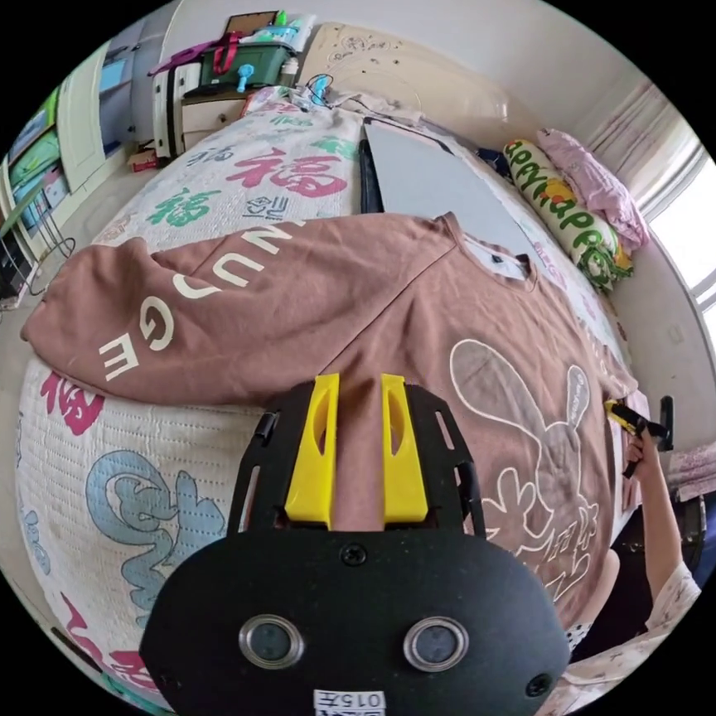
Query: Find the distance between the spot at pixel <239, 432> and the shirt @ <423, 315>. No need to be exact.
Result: 228 millimeters
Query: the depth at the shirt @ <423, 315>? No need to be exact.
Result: 263 millimeters
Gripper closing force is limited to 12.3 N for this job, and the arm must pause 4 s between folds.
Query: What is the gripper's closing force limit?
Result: 12.3 N
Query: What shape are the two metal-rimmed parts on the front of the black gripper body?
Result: Round
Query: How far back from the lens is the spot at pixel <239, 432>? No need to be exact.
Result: 178 millimeters
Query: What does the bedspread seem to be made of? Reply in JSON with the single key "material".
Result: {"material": "quilted fabric"}
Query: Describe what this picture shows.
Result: A black gripper with yellow fingers is held over a brown long-sleeved top with a rabbit design, spread out on a bed in a bedroom, while a person's hand holds another yellow and black tool at the right.
